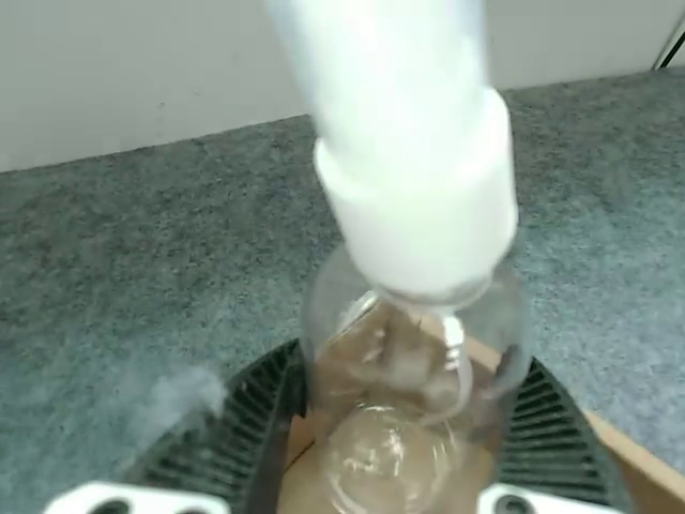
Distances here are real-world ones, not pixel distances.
Compute the norm of the vector from the point at (548, 250) to the point at (120, 239). Tell me briefly. The distance is about 18.6 centimetres.
What's the front-to-back distance from the point at (180, 464) to the point at (590, 104), relative to the camera? Tell me briefly. Estimated 20.0 centimetres.
Is the point at (548, 250) or the point at (544, 157) the nearer one? Tell me briefly. The point at (548, 250), it seems.
Depth to the point at (120, 239), please. Tell me briefly. 21.1 centimetres.
Depth of the point at (623, 466) from the viewer? Tell me briefly. Close to 11.4 centimetres.
I'm wondering how far the point at (180, 464) is from the point at (544, 157). Tell me briefly. Around 22.8 centimetres, point to point.
Let me know the depth of the point at (106, 178). Tell me briefly. 23.6 centimetres or so.
